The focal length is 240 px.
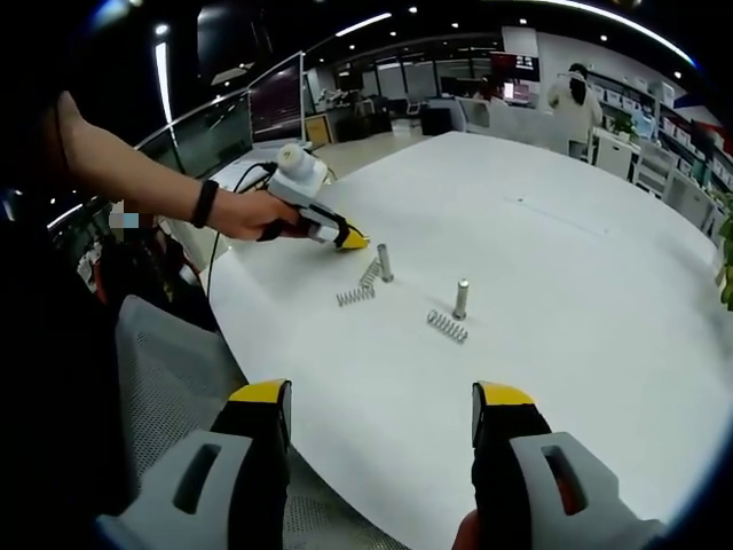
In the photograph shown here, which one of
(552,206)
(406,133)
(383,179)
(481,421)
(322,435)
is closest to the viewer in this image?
(481,421)

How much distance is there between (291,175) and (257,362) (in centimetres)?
24.6

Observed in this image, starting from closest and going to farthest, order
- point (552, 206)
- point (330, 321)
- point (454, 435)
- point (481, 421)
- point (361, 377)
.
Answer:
1. point (481, 421)
2. point (454, 435)
3. point (361, 377)
4. point (330, 321)
5. point (552, 206)

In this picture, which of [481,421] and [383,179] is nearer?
[481,421]

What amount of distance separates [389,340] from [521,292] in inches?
7.36

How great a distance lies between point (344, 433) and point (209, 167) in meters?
6.38

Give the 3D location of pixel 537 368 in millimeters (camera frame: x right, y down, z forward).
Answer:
(176, 96, 208)

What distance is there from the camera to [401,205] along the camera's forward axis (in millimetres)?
493

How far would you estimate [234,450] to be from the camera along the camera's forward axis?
51 mm

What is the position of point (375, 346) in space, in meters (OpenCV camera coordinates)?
(-0.001, 0.076, 0.273)

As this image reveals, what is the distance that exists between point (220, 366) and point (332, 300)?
0.629ft

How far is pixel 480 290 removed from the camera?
0.986 feet

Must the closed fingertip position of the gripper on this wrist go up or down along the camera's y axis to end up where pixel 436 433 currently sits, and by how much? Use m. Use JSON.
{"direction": "down", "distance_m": 0.082}

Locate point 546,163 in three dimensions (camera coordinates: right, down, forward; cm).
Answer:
(59.0, -40.4, 61.1)

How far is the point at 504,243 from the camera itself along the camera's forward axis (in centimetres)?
35.6

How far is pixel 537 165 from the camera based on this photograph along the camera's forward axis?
1.956 feet

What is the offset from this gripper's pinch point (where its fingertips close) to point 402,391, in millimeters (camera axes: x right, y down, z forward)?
(23, 51, 103)

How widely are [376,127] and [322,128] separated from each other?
44.95 inches

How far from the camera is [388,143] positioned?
3776 mm

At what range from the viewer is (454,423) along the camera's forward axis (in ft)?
0.63

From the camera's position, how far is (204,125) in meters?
3.75

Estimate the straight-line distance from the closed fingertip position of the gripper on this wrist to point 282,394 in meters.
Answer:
0.06

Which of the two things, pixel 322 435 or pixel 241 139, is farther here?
pixel 241 139

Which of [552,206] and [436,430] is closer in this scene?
[436,430]

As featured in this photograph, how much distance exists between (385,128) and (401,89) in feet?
3.88

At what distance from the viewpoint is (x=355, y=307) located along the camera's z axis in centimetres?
31.9

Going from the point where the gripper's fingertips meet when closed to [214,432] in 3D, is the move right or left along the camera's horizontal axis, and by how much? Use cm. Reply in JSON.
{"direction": "left", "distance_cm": 5.9}
